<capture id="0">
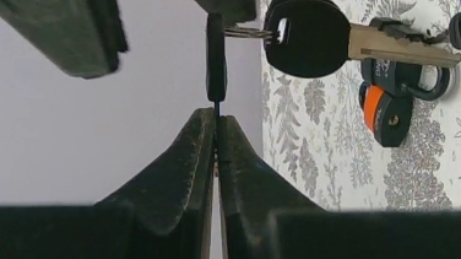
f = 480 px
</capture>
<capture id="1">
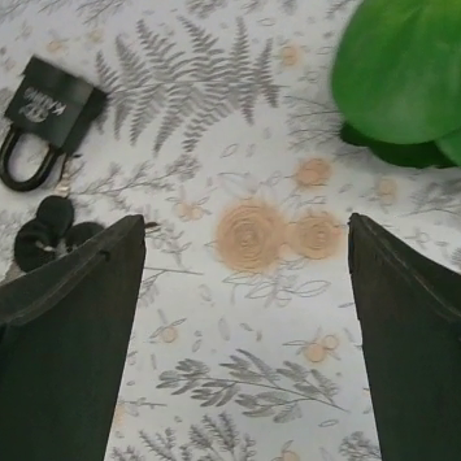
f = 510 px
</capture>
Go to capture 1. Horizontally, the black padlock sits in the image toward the left.
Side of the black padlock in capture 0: right.
